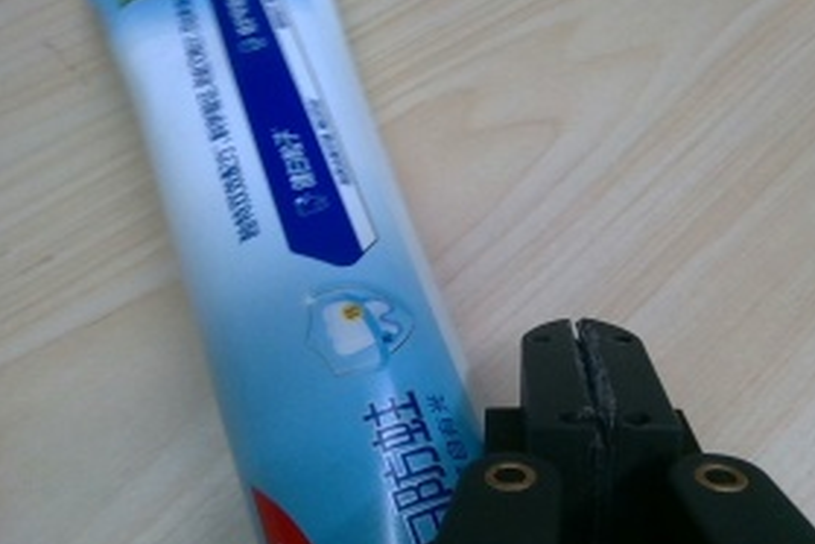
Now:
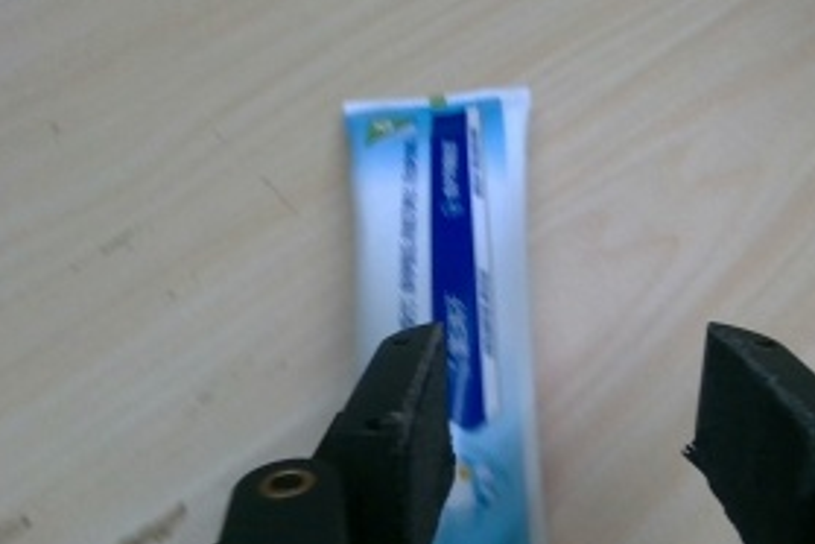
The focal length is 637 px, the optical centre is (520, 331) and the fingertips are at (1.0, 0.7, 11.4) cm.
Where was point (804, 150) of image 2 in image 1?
[710, 32]
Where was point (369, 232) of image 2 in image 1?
[148, 90]
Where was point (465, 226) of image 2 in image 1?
[276, 58]
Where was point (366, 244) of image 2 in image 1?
[148, 102]
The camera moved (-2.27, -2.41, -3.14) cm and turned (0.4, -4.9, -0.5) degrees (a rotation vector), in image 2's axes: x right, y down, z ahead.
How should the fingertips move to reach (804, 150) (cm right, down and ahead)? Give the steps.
Same point in image 1: (710, 32)
Lens distortion: small
Corrected for the turn = (710, 32) rotated by (-0.4, 4.9, 0.5) degrees = (773, 30)
Shift in y = 30 − 150 = -120 px
Pixels from centre = 30 − 331 = -301 px
Depth = (focal length × move down − pixels from centre × move ahead) ÷ shift = (637 × (-2.41) − (-301) × (-3.14)) ÷ (-120) = (-1535.17 − 945.14) ÷ (-120) = -2480.31 ÷ (-120) = 20.7 cm
Right of the camera = (x − centre x) × depth ÷ focal length = (804 − 520) × 20.7 ÷ 637 = 9.2 cm
Down from the camera = (y − centre y) × depth ÷ focal length = (150 − 331) × 20.7 ÷ 637 = -5.9 cm
Offset = (right, down, depth) − fingertips = (9.2, -5.9, 20.7) − (1.0, 0.7, 11.4) = (8.2, -6.6, 9.3) cm
Would closing now pinch that exact spot? no
